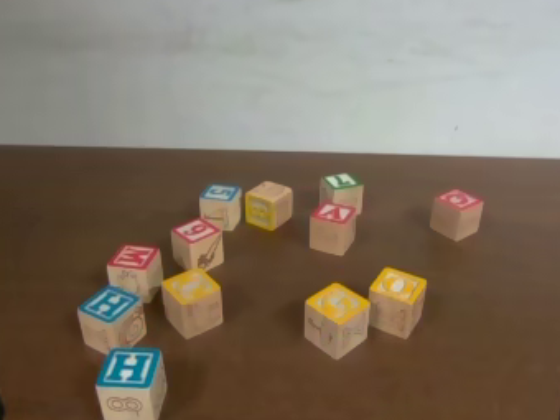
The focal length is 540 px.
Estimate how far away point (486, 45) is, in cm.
55.8
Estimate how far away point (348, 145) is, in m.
0.629
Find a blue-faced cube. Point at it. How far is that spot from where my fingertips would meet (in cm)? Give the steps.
Where the fingertips would meet: pixel (261, 409), depth ≈ 9.5 cm
Blue-faced cube: pixel (112, 323), depth ≈ 33.3 cm
Forward = object depth - fingertip depth = 33.3 - 9.5 = 23.8 cm
Right of the fingertips ≈ -9.5 cm
Down from the fingertips ≈ 3.1 cm
Straight-line distance = √(forward² + right² + down²) = √(23.8² + (-9.5)² + 3.1²) = 25.8 cm
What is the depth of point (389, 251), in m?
0.449
